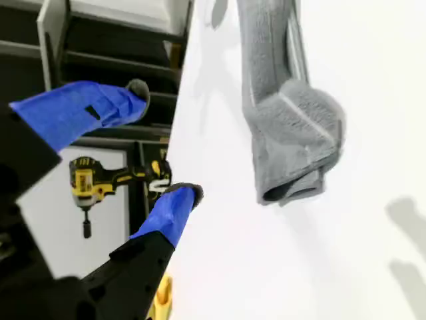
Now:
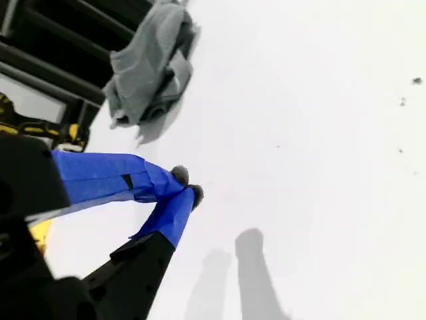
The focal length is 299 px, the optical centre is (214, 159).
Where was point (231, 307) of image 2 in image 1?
out of view
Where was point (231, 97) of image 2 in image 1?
[392, 43]
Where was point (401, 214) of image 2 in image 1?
out of view
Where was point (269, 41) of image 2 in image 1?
out of view
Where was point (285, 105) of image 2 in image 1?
out of view
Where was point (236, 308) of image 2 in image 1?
out of view
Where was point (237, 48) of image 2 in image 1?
out of view
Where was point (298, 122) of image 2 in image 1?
out of view
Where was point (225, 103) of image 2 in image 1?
[384, 53]
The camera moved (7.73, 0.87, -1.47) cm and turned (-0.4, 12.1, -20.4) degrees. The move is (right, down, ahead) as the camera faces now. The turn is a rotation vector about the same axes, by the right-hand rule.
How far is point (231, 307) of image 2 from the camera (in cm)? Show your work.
Match in image 1: out of view, so can't triangulate
Estimated depth ≈ 15.3 cm
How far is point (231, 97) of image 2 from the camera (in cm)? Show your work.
Match in image 1: (392, 43)
Lens distortion: small
Without the rotation = (392, 43) rotated by (0.4, -12.1, 20.4) degrees = (342, 105)
Shift in x = 342 − 231 = 111 px
Pixels from centre = 342 − 214 = 128 px
Depth = (focal length × move right − pixels from centre × move ahead) ÷ shift = (299 × 7.73 − 128 × (-1.47)) ÷ 111 = (2311.27 − (-188.16)) ÷ 111 = 2499.43 ÷ 111 = 22.5 cm
